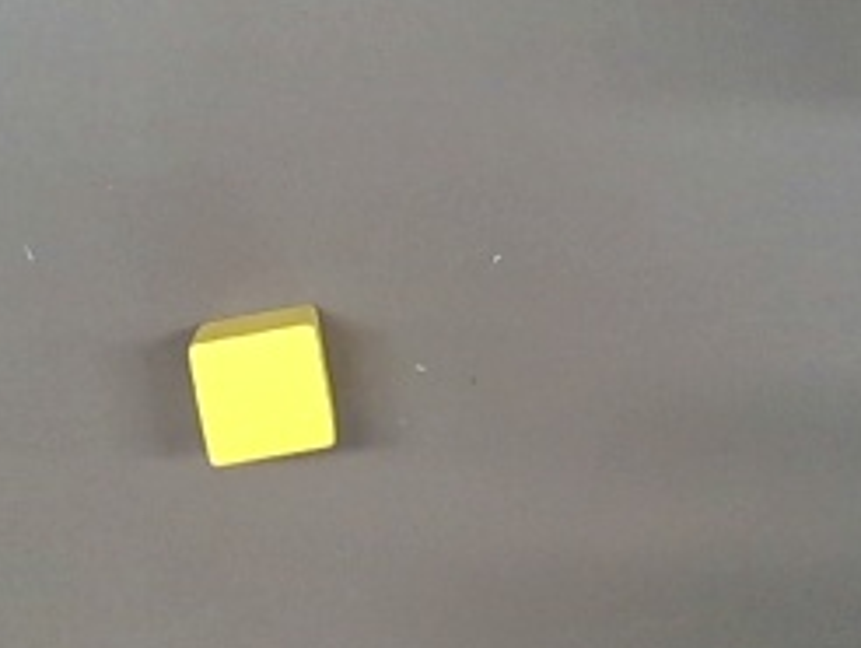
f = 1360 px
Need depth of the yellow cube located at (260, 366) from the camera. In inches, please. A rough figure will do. 20in
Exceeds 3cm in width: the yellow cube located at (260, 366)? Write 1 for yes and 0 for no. 1
